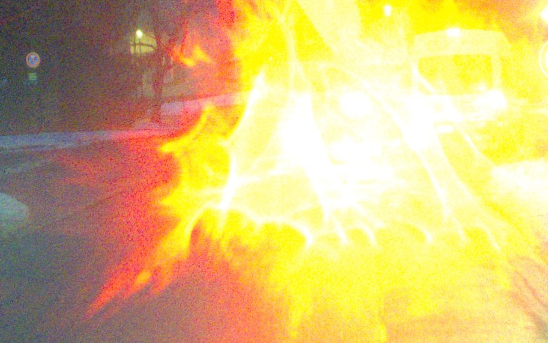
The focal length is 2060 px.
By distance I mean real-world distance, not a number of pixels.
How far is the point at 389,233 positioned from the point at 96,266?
4.77 metres

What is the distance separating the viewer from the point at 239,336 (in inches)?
498

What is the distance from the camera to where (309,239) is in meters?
21.8

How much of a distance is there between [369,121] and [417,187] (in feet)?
2.81

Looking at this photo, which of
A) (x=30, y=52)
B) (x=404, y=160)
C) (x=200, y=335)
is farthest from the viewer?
(x=30, y=52)

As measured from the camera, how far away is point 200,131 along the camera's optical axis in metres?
21.7

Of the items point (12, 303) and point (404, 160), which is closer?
point (12, 303)

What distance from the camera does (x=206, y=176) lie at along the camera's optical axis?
2190 cm

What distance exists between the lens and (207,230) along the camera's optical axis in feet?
71.1

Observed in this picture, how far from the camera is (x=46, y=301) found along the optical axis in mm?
15615

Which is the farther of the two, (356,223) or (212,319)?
(356,223)

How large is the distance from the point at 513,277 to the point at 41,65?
3462cm

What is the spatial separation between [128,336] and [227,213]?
9.09 m

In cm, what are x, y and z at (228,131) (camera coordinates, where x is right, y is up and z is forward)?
(-48, 42, 2180)

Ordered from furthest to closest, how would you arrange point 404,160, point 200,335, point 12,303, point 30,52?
point 30,52 → point 404,160 → point 12,303 → point 200,335

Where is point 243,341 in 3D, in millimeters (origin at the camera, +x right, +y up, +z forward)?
(-179, -1001, 12251)

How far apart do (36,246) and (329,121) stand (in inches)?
141

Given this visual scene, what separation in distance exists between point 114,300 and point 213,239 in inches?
253

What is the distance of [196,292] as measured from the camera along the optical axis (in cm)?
1516

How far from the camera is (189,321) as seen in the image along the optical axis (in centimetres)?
1341

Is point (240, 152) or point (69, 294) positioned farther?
point (240, 152)

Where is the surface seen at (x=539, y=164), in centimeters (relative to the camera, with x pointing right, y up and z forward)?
(347, 8, 2682)

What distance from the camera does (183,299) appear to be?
1510 cm
